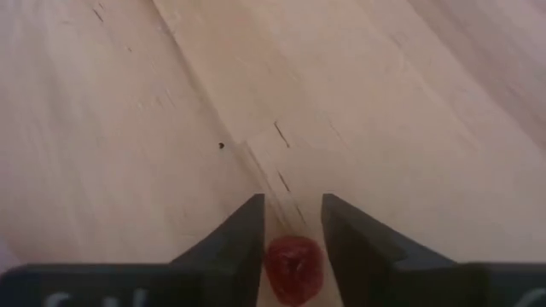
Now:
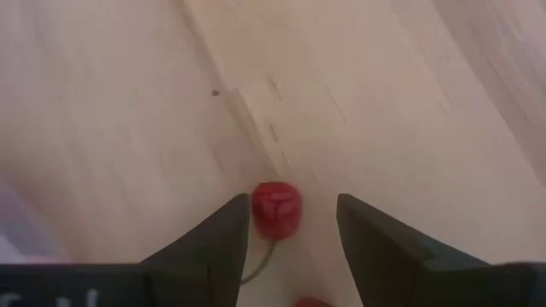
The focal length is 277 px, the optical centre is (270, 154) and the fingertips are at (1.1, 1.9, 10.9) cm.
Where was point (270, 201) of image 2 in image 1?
[286, 259]
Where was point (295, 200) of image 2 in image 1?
[313, 258]
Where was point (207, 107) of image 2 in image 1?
[215, 160]
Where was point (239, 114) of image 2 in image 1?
[247, 166]
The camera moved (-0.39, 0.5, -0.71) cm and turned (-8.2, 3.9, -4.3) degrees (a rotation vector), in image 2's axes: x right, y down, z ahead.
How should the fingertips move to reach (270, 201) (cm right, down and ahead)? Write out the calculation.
In image 1: (286, 259)
Lens distortion: small
Without the rotation = (286, 259) rotated by (8.2, -3.9, 4.3) degrees = (261, 216)
Disparity in y = 216 - 201 = 15 px
Pixels from centre = 216 - 154 = 62 px
Depth = (focal length * move down - pixels from centre * move ahead) / disparity = (277 * 0.5 - 62 * (-0.71)) / 15 = (138.5 - (-44.02)) / 15 = 182.52 / 15 = 12.2 cm
Right of the camera = (x - centre x) * depth / focal length = (270 - 270) * 12.2 / 277 = 0.0 cm
Down from the camera = (y - centre y) * depth / focal length = (201 - 154) * 12.2 / 277 = 2.1 cm
Offset = (right, down, depth) - fingertips = (0.0, 2.1, 12.2) - (1.1, 1.9, 10.9) = (-1.1, 0.2, 1.3) cm
Between the fingers? maybe
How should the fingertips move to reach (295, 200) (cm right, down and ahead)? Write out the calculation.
In image 1: (313, 258)
Lens distortion: small
Without the rotation = (313, 258) rotated by (8.2, -3.9, 4.3) degrees = (286, 216)
Disparity in y = 216 - 200 = 16 px
Pixels from centre = 216 - 154 = 62 px
Depth = (focal length * move down - pixels from centre * move ahead) / disparity = (277 * 0.5 - 62 * (-0.71)) / 16 = (138.5 - (-44.02)) / 16 = 182.52 / 16 = 11.4 cm
Right of the camera = (x - centre x) * depth / focal length = (295 - 270) * 11.4 / 277 = 1.0 cm
Down from the camera = (y - centre y) * depth / focal length = (200 - 154) * 11.4 / 277 = 1.9 cm
Offset = (right, down, depth) - fingertips = (1.0, 1.9, 11.4) - (1.1, 1.9, 10.9) = (-0.1, 0.0, 0.5) cm
Between the fingers? yes
